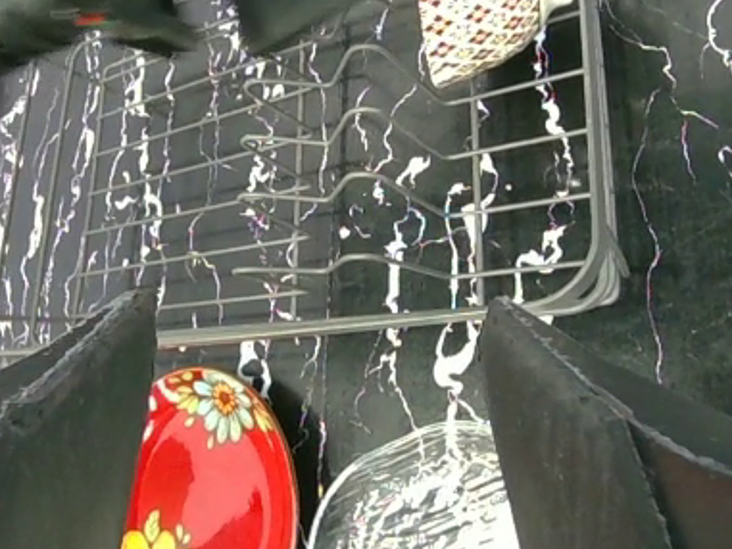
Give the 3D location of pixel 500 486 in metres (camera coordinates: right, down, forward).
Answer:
(0.060, 0.095, 0.352)

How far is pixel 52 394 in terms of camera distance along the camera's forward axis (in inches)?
3.72

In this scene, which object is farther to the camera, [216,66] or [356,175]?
[216,66]

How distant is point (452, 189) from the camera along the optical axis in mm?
394

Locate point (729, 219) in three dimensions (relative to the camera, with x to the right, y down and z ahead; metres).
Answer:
(0.151, -0.023, 0.321)

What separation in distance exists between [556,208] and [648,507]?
11.72 inches

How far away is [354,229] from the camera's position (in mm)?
425

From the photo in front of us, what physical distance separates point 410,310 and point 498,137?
0.327 feet

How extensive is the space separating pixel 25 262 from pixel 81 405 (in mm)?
547

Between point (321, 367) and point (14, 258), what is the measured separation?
33.4 cm

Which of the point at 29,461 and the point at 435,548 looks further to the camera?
the point at 435,548

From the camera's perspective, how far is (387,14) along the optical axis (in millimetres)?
441

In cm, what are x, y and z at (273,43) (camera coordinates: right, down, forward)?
(-3.9, -9.9, 31.3)

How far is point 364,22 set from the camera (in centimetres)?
45.0

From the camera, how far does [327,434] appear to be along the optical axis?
408mm

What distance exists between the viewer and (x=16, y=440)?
0.08 meters

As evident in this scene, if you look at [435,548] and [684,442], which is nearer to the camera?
[684,442]

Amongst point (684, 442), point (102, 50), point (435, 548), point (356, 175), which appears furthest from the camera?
point (102, 50)

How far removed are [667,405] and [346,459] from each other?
321 mm

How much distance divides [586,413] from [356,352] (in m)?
0.32

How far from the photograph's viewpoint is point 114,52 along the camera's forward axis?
59.0 centimetres

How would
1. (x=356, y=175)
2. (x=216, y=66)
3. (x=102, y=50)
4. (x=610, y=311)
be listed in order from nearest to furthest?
(x=610, y=311)
(x=356, y=175)
(x=216, y=66)
(x=102, y=50)

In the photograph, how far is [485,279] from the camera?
0.38m
